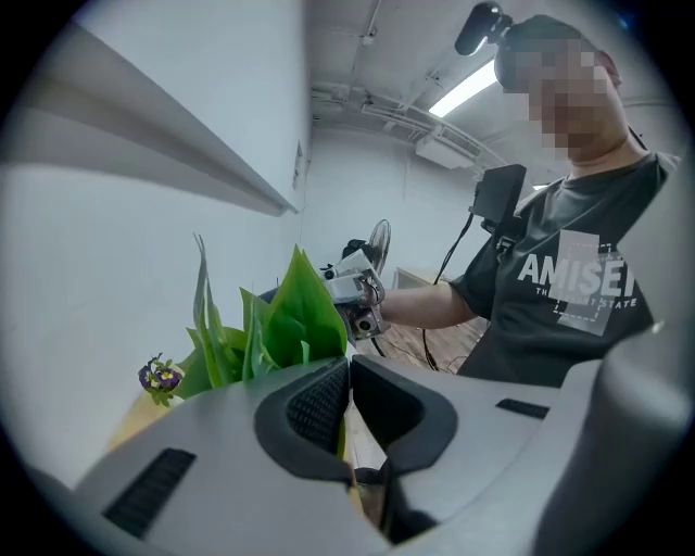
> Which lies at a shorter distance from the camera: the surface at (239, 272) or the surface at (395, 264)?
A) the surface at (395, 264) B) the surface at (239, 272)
B)
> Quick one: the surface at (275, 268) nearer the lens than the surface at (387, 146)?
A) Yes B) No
A)
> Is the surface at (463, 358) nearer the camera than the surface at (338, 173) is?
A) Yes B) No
A)
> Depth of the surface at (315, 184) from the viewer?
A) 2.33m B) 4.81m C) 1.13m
A)
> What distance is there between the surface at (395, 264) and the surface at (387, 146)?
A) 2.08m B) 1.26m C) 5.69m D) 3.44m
A)
